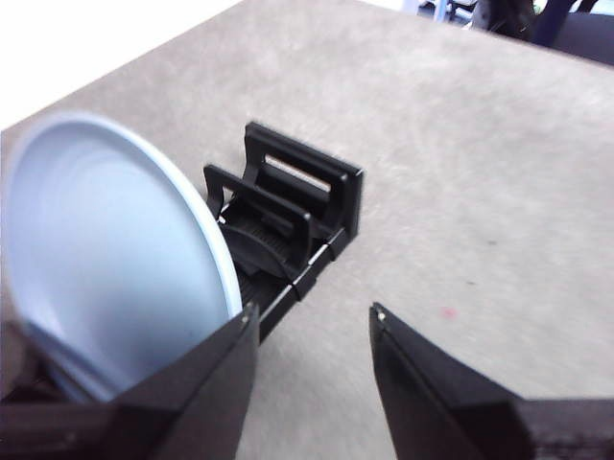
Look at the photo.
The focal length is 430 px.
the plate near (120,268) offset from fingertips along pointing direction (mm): 119
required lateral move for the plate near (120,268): left
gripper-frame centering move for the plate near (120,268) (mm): left: 114, then down: 40
